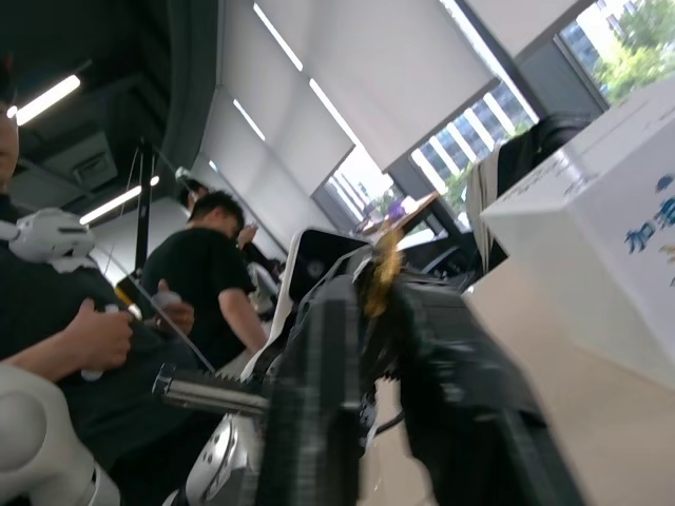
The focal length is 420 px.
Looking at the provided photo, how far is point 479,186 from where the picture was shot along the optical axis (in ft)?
3.284

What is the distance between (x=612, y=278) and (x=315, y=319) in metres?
0.264

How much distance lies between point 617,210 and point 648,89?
128 mm

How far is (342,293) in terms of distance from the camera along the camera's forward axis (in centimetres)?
7.7

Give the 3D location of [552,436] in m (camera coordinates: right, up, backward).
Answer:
(0.033, -0.028, -0.062)

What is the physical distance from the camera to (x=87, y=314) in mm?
711

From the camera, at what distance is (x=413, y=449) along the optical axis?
0.070 meters

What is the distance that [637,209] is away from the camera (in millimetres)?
249

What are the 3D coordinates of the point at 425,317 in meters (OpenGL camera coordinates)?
(0.016, -0.011, -0.071)

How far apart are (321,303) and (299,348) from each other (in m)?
0.011

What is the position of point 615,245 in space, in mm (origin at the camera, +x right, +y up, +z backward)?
(176, 5, -254)

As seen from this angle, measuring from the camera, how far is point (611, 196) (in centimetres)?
25.0

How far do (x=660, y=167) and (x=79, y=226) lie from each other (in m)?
0.900

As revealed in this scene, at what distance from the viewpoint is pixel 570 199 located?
0.253 meters

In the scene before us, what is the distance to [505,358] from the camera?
0.067 m

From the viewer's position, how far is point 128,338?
28.65 inches
